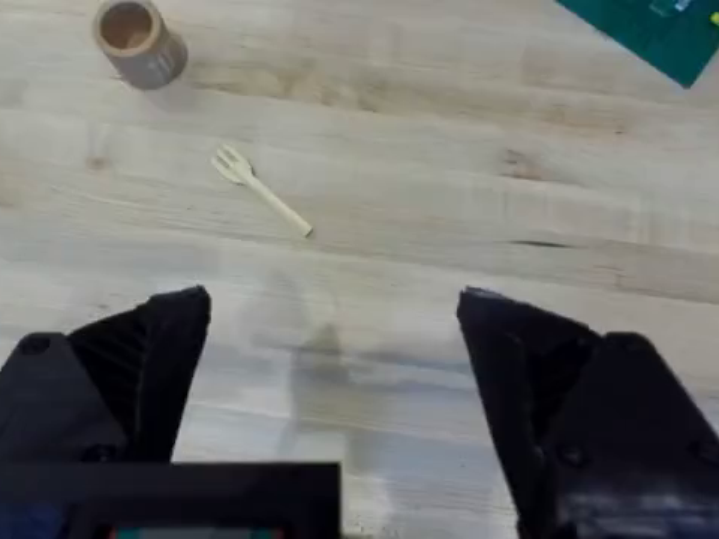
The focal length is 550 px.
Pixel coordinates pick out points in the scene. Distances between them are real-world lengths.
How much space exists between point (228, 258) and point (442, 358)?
207mm

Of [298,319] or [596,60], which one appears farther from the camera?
[596,60]

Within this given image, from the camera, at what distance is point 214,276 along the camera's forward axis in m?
0.476

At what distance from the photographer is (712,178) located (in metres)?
0.517

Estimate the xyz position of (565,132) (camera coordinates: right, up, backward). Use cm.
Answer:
(19.0, 12.7, -51.6)

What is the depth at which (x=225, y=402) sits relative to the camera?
0.463m

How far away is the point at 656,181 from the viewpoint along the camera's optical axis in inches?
20.23

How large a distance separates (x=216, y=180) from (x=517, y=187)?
0.897 feet

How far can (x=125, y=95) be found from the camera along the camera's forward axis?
496 millimetres

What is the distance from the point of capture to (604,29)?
0.531 metres

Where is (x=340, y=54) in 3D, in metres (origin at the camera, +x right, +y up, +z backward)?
(-0.018, 0.203, -0.514)

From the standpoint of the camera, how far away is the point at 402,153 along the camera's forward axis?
503 mm

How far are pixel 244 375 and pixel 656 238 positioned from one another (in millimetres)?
386

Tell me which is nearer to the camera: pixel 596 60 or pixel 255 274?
pixel 255 274

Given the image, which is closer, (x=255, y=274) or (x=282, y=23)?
(x=255, y=274)

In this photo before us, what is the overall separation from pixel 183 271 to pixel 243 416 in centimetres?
13.6

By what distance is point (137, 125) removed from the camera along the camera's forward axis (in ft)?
1.614

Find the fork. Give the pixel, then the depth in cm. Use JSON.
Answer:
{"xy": [262, 189], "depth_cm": 48.6}
